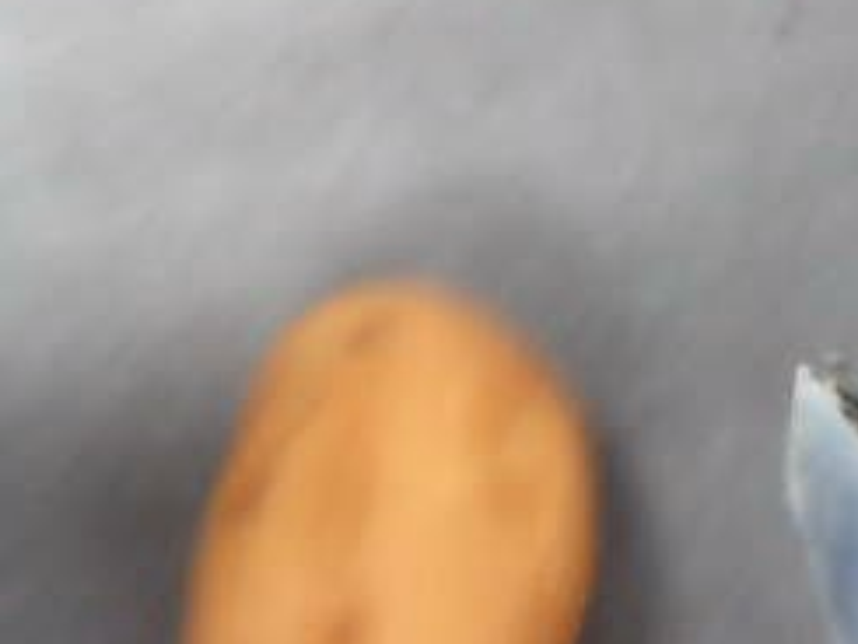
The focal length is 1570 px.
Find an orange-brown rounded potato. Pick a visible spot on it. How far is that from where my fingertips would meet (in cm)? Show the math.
Where the fingertips would meet: at (275, 417), depth ≈ 13.4 cm
Orange-brown rounded potato: at (400, 530), depth ≈ 24.0 cm
Forward = object depth - fingertip depth = 24.0 - 13.4 = 10.6 cm
Right of the fingertips ≈ 1.9 cm
Down from the fingertips ≈ 3.8 cm
Total distance = sqrt(forward^2 + right^2 + down^2) = sqrt(10.6^2 + 1.9^2 + 3.8^2) = 11.4 cm
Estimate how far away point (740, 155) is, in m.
0.322
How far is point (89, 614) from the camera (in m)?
0.287
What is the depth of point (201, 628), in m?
0.253
